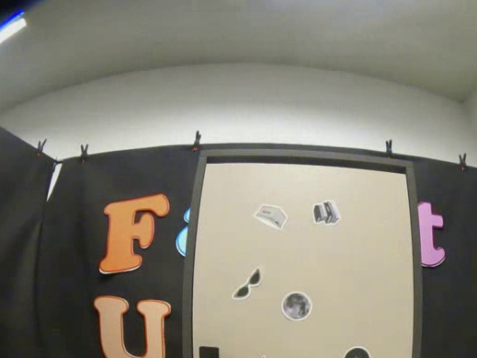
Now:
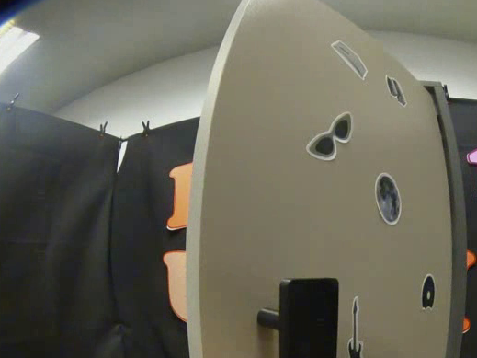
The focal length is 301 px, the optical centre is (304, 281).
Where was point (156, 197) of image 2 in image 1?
[89, 234]
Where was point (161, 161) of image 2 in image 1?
[95, 193]
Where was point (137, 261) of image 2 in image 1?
[65, 303]
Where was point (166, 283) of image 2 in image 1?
[98, 330]
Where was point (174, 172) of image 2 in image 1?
[109, 208]
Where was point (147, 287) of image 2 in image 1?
[76, 332]
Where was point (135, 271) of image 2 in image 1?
[63, 314]
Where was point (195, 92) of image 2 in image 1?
[135, 125]
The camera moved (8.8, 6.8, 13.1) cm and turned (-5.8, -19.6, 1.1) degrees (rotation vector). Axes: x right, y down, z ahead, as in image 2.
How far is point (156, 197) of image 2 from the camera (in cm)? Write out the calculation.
Match in image 1: (89, 234)
Lens distortion: too large to triangulate
Depth by eye: about 103.6 cm
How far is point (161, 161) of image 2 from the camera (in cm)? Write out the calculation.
Match in image 1: (95, 193)
Lens distortion: too large to triangulate
Depth by eye: about 105.6 cm
